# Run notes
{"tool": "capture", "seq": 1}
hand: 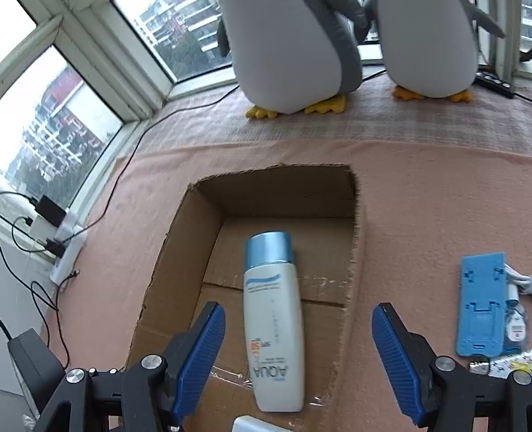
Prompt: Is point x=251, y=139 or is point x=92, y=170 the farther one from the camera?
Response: Point x=92, y=170

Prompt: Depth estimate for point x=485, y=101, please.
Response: Around 24.9 cm

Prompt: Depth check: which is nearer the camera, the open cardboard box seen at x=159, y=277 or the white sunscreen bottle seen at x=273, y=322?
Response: The white sunscreen bottle

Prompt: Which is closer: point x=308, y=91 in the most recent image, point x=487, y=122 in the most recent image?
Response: Point x=487, y=122 in the most recent image

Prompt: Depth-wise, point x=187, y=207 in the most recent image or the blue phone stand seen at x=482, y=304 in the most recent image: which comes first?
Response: The blue phone stand seen at x=482, y=304 in the most recent image

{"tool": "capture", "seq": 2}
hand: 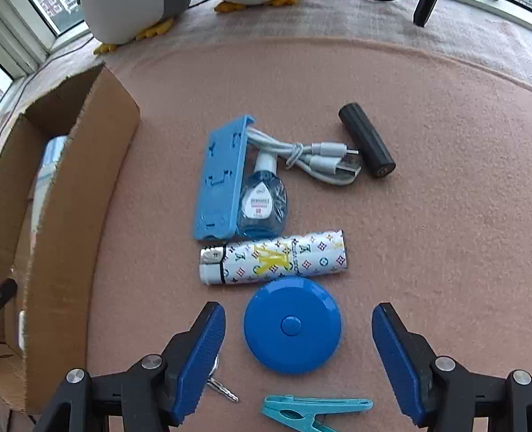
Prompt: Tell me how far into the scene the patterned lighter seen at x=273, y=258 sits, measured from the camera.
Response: Around 14.6 cm

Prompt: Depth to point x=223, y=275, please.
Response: Around 15.0 cm

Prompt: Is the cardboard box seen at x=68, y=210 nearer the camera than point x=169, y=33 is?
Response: Yes

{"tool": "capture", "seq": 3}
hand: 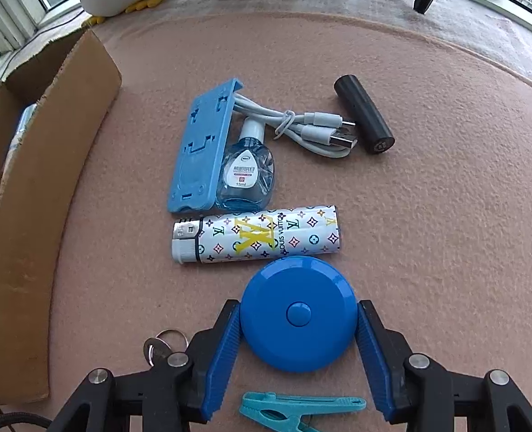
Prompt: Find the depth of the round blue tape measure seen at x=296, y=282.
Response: Around 11.1 cm

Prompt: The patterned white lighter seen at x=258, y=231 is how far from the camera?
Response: Around 12.8 cm

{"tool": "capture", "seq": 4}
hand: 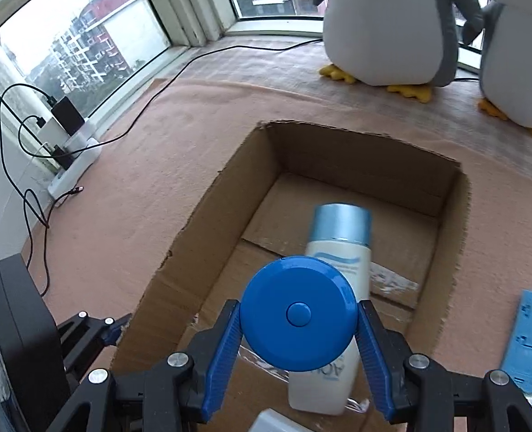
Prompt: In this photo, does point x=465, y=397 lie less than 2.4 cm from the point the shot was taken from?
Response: No

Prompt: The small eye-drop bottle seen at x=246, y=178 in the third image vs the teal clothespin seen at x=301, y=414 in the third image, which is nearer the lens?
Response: The teal clothespin

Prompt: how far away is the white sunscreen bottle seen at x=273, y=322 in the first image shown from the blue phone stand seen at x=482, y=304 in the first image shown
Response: Around 15.6 cm

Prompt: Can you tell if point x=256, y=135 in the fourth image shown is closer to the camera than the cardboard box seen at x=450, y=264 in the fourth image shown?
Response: No

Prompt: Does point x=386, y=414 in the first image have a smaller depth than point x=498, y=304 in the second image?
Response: No

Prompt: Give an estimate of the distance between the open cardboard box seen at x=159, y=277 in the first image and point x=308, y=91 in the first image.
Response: Around 27.7 cm

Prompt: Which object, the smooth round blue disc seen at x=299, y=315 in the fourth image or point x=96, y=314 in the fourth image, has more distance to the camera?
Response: Point x=96, y=314 in the fourth image

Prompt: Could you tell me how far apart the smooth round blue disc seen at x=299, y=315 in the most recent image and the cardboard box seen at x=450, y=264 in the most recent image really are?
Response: Around 9.5 cm

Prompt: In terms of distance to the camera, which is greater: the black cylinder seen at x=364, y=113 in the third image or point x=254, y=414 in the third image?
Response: The black cylinder seen at x=364, y=113 in the third image

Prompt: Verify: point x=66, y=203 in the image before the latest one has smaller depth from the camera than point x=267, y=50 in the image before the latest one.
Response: Yes

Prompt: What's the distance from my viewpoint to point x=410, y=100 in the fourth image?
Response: Around 28.4 cm

